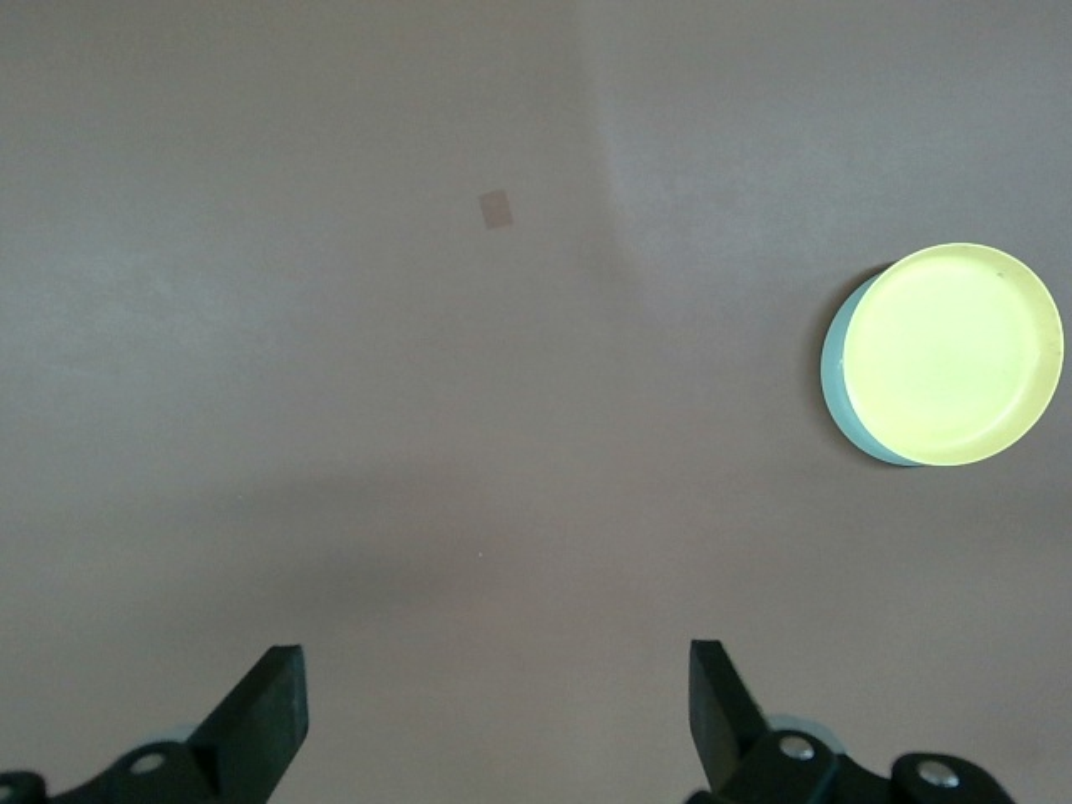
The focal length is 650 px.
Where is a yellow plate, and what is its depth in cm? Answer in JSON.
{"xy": [955, 342], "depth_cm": 55.6}
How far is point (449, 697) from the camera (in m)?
0.607
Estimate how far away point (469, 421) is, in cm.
57.6
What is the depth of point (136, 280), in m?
0.561
